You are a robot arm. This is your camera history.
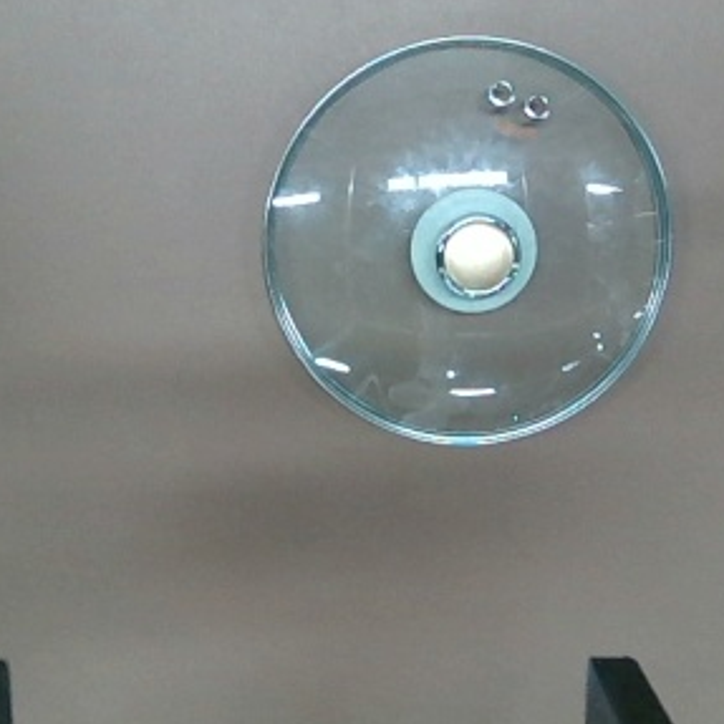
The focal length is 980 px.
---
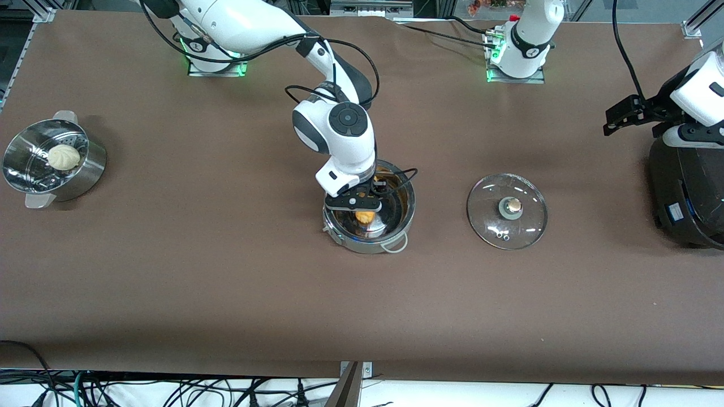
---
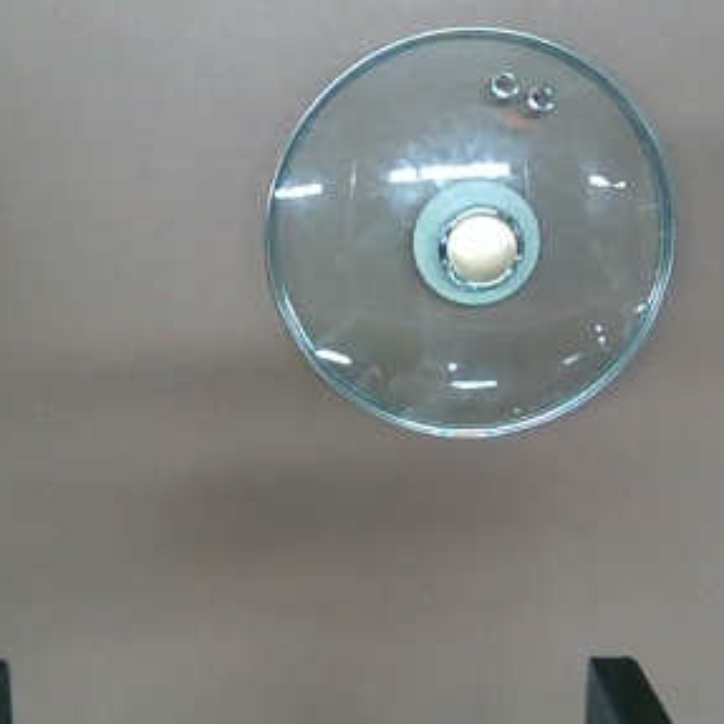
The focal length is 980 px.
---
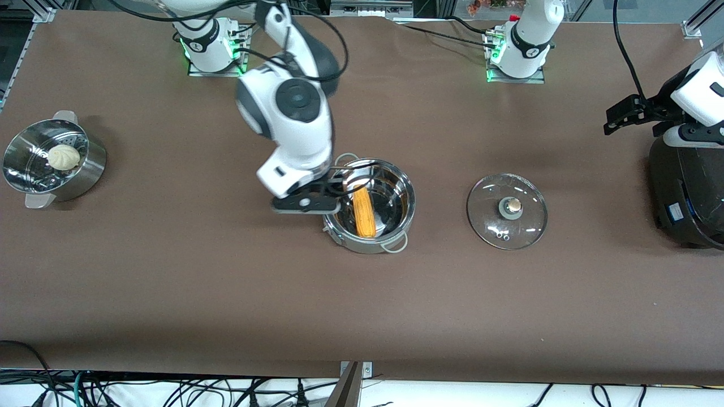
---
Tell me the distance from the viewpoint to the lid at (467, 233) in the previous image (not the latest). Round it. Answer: 54 cm or so.
